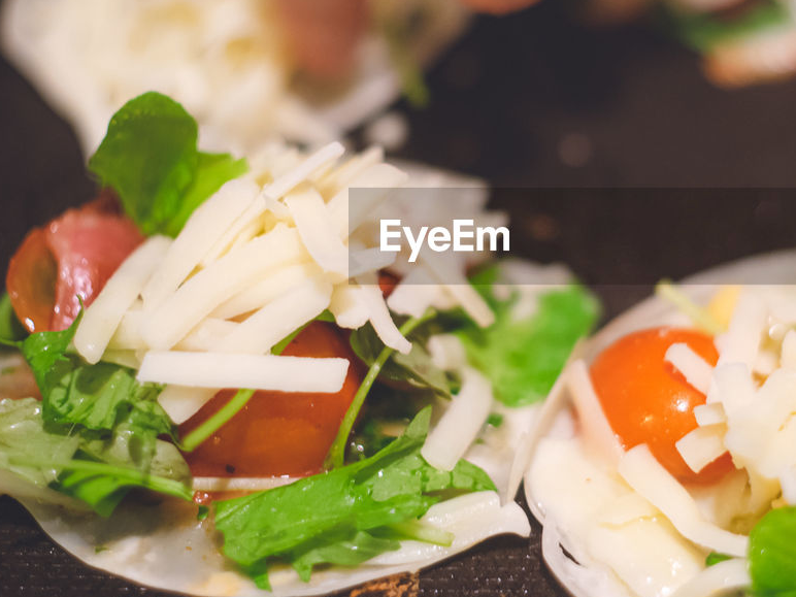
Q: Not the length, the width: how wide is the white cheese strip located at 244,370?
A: Approx. 4mm
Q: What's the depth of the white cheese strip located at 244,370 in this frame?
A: Approx. 189mm
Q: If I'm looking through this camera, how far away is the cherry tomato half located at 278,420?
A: Approx. 196mm
